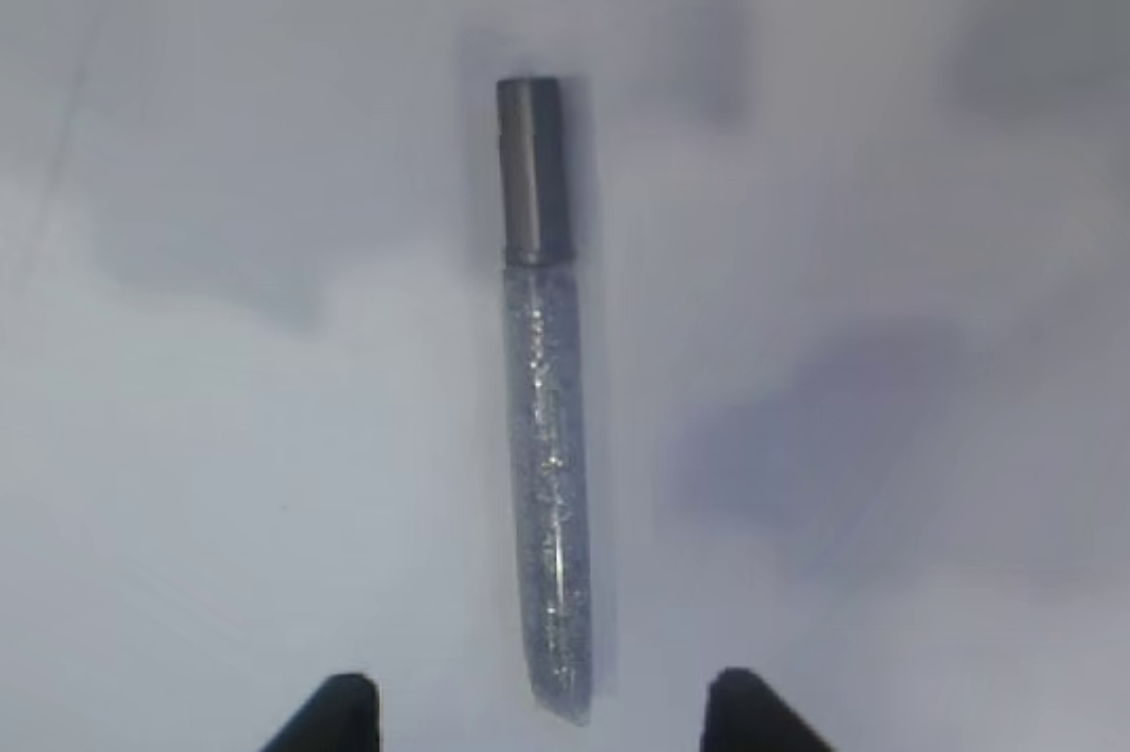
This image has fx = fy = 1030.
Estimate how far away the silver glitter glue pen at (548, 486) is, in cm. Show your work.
Actual span ≈ 12.9 cm
Edge pixels: (530, 78), (559, 715)
Span in pixels = √((559 − 530)² + (715 − 78)²) = 638 px
Distance from the camera = focal length × actual span / span in pixels = 1030 × 12.9 / 638 = 20.8 cm
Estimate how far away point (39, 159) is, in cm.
19.0
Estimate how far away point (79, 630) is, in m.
0.218
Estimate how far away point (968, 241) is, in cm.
21.0
